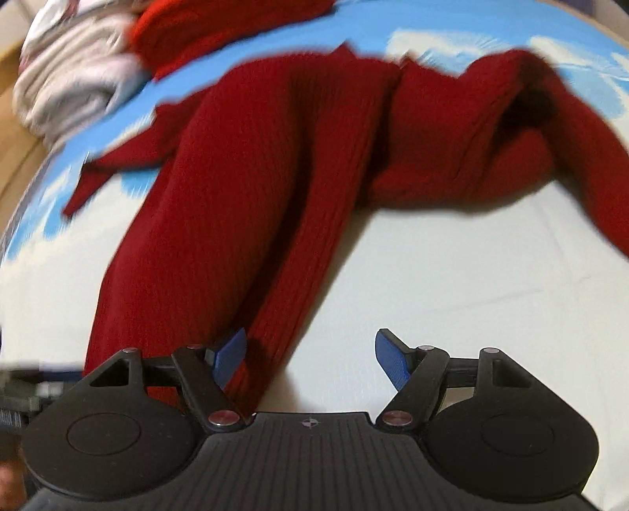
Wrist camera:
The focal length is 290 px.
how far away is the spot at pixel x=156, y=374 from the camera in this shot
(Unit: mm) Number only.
86
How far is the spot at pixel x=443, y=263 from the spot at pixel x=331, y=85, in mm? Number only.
150
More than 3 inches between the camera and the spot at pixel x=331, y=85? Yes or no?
Yes.
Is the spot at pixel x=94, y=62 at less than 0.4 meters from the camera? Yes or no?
No.
